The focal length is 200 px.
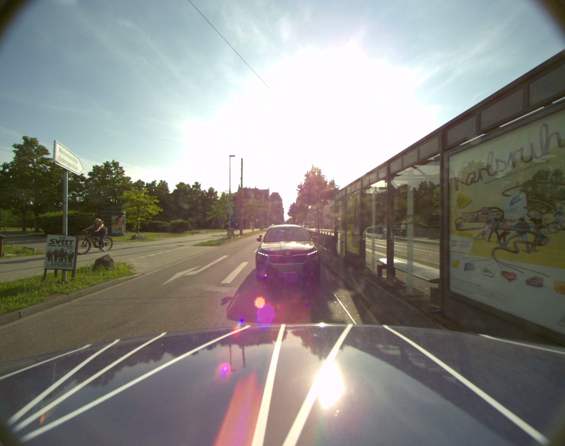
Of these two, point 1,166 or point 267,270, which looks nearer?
point 267,270

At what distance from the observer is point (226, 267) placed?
786cm

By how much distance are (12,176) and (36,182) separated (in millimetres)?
2531

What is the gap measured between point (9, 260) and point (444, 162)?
47.7 feet

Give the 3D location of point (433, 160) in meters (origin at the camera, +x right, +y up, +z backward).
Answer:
(2.06, 0.89, -2.73)

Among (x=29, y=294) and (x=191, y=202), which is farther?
(x=191, y=202)

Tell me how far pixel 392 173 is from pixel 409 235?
1249mm

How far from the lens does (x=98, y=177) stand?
4028 cm

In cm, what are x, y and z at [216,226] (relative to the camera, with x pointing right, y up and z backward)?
(-1856, -45, -5500)

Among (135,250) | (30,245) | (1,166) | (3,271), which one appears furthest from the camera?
(1,166)

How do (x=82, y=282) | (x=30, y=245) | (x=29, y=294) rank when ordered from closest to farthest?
(x=29, y=294), (x=82, y=282), (x=30, y=245)

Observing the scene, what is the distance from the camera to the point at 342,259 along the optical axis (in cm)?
679

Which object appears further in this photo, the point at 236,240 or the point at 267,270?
the point at 236,240

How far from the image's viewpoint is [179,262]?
906 centimetres

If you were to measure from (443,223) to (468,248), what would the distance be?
0.42m

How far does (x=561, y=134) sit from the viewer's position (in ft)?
4.86

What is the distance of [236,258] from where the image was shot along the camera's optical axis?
396 inches

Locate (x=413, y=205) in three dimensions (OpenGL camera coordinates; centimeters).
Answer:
(209, 31, -319)

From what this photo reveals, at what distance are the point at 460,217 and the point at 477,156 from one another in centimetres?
67

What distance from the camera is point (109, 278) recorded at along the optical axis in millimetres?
5952

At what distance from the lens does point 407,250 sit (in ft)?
10.8

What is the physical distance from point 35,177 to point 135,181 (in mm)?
13434

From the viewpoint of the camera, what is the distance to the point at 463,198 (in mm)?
2275
